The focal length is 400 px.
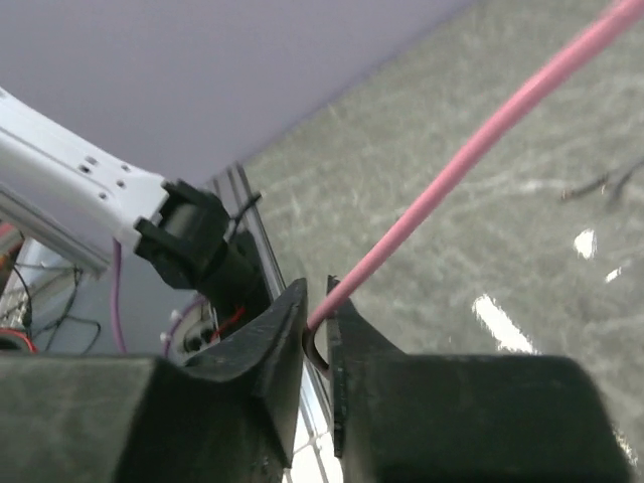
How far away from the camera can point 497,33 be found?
0.564 m

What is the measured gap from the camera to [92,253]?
2.217 feet

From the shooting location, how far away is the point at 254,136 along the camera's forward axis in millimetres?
678

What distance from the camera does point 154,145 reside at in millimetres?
632

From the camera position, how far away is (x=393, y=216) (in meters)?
0.438

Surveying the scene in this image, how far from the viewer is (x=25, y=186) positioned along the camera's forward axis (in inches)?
23.19

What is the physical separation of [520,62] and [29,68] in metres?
0.641

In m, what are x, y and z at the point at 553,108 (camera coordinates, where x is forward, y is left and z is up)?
(0.423, -0.243, 0.142)

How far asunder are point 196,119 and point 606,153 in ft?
1.808

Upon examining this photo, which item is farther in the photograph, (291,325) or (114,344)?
(114,344)

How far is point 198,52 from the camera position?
0.576 m

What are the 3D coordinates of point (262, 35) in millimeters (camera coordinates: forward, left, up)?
(592, 101, 307)

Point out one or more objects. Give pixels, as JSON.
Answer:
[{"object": "pink cable", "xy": [473, 162]}]

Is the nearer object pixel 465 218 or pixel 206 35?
pixel 465 218

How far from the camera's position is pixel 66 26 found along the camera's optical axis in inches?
19.97

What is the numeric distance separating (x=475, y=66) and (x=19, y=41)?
1.957ft

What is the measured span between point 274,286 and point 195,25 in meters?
0.390

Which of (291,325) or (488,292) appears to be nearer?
(291,325)
